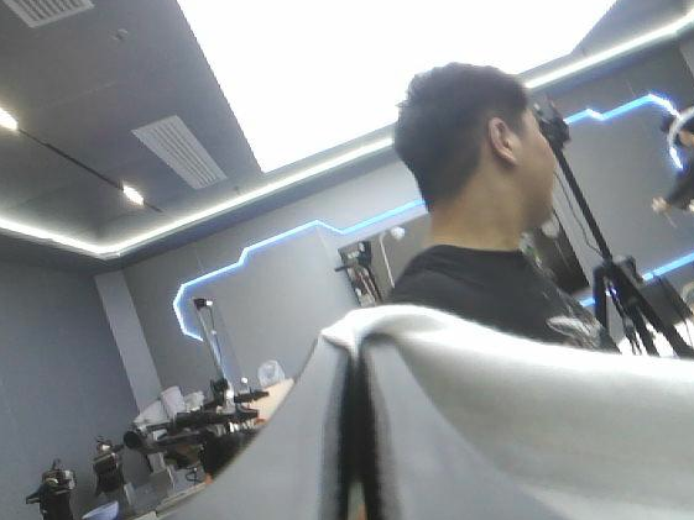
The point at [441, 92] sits 693 millimeters from the camera.
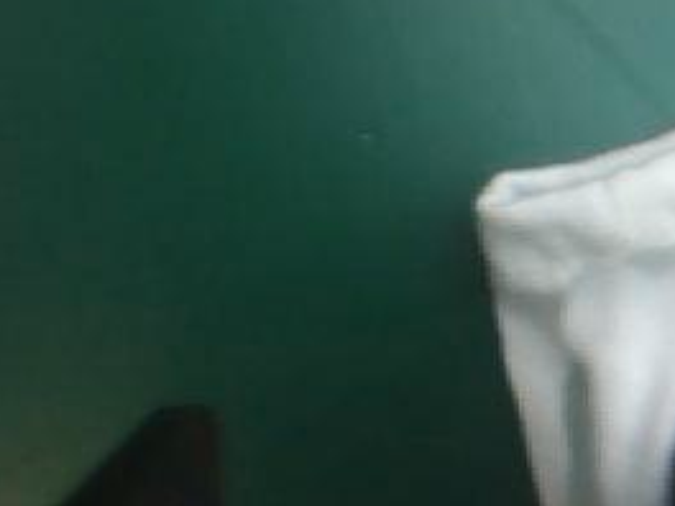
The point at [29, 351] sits 201 millimeters from the camera.
